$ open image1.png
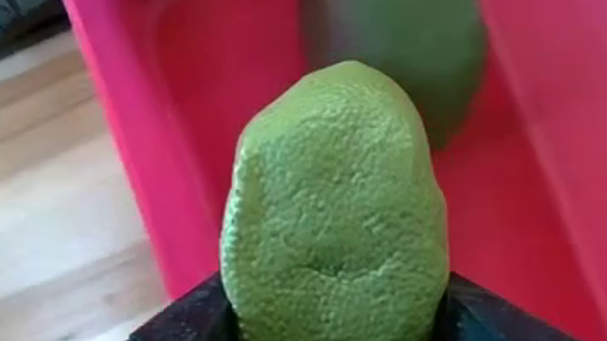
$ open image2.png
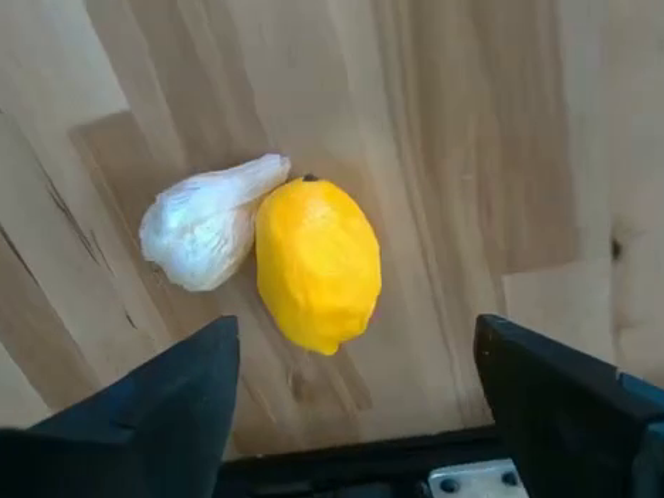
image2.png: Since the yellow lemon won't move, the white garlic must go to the right in the image to meet it.
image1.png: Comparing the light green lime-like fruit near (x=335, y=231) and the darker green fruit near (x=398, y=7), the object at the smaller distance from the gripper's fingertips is the light green lime-like fruit.
